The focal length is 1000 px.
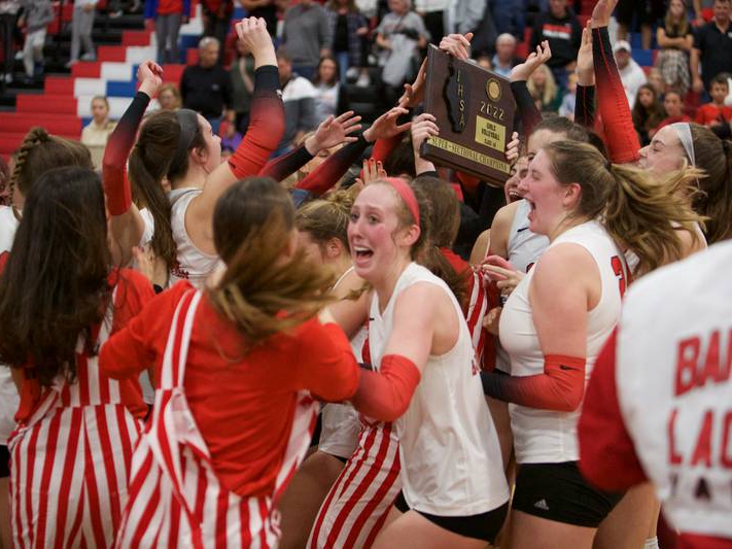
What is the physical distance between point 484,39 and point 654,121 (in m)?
2.83

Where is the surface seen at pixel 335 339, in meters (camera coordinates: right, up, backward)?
(-0.08, -0.16, -2.49)

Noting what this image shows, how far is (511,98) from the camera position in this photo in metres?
4.33

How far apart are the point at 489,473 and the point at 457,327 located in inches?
18.0

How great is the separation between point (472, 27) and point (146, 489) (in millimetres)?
10007

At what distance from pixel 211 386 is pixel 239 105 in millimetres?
9745

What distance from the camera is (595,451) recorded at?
187cm

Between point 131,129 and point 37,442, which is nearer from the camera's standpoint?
point 37,442

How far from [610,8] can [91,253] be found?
8.24 feet

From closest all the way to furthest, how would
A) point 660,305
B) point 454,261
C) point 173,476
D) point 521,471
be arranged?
1. point 660,305
2. point 173,476
3. point 521,471
4. point 454,261

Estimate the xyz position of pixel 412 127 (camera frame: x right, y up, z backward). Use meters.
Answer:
(0.18, 0.57, -3.88)

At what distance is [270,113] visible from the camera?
3.70m

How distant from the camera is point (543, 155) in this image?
328 centimetres

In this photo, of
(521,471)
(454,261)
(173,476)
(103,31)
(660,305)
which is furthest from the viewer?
(103,31)

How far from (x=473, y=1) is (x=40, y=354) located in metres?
9.79

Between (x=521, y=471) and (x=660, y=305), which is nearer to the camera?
(x=660, y=305)

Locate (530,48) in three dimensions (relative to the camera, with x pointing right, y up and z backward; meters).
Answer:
(2.00, 2.74, -12.12)

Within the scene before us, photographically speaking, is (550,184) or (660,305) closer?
(660,305)

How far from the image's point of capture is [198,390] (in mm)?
2472

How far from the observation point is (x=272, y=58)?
12.3ft

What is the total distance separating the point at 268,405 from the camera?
2475mm

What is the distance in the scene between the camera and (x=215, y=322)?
2.44 meters

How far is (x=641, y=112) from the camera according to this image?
981cm
